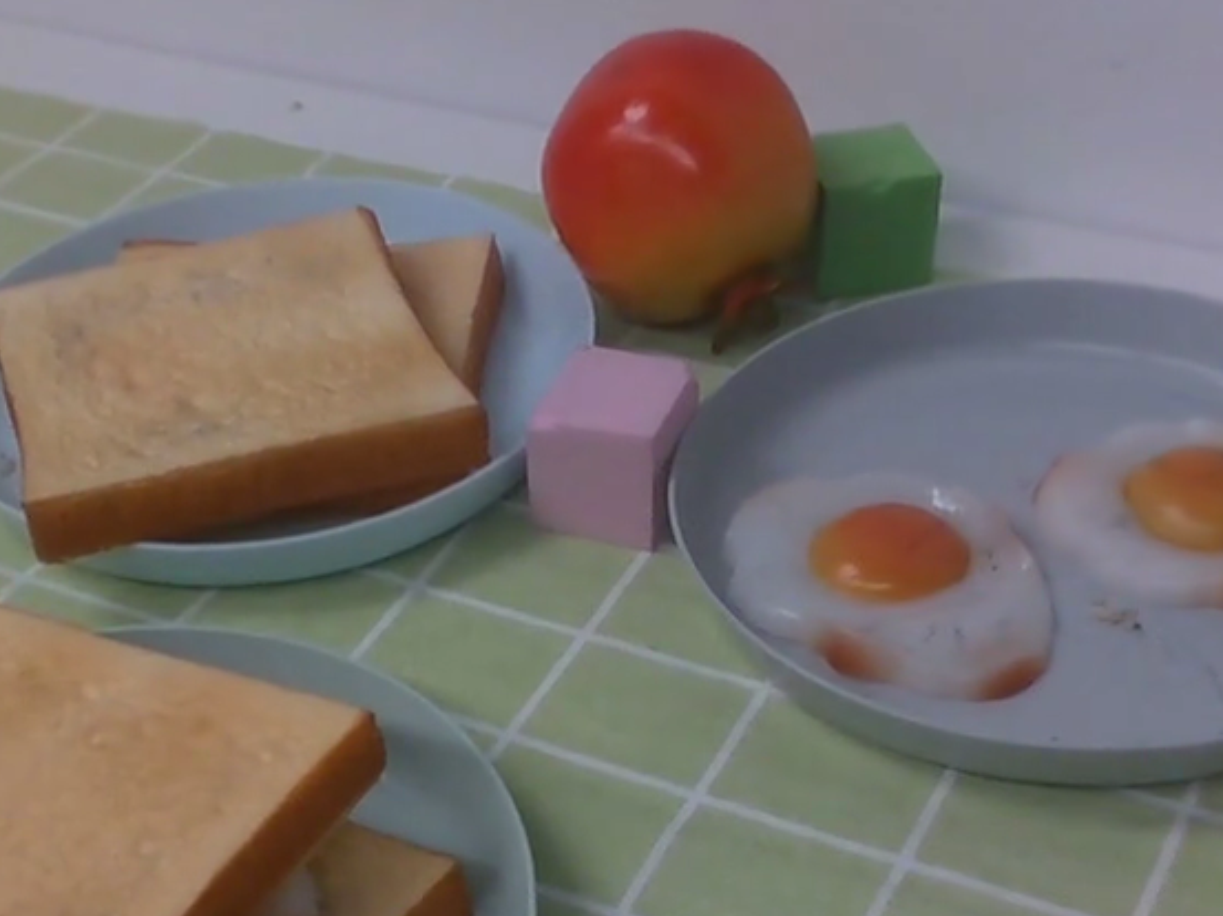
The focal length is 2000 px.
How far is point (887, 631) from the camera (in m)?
0.466
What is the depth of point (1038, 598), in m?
0.476
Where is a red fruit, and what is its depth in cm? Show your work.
Pixel: (682, 144)
Opposite edges: (583, 78), (782, 277)
Size in pixels = sqrt((782 - 583)**2 + (277 - 78)**2) = 281 px
Actual size ~ 7.7 cm
Distance = focal length * actual size / size in pixels = 2000 * 7.7 / 281 = 54.8 cm
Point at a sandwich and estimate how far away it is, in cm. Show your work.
Pixel: (231, 388)
Opposite edges: (15, 431), (435, 341)
Size in pixels = sqrt((435 - 15)**2 + (431 - 341)**2) = 430 px
Actual size ~ 11.0 cm
Distance = focal length * actual size / size in pixels = 2000 * 11.0 / 430 = 51.2 cm
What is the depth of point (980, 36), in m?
0.594
